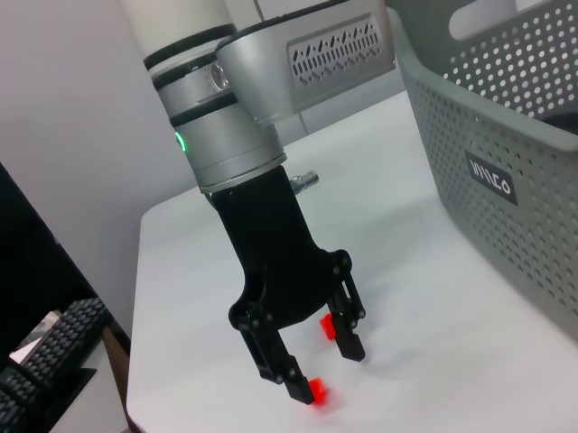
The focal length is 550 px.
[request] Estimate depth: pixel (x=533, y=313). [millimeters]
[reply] 385 mm
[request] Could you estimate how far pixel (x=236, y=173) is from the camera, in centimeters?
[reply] 30.6 cm
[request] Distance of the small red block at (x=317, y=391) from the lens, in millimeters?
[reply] 378 mm
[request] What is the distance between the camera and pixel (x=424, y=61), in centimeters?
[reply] 48.9 cm
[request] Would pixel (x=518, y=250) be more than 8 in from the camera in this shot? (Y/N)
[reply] Y
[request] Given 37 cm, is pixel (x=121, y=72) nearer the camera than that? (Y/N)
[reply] N
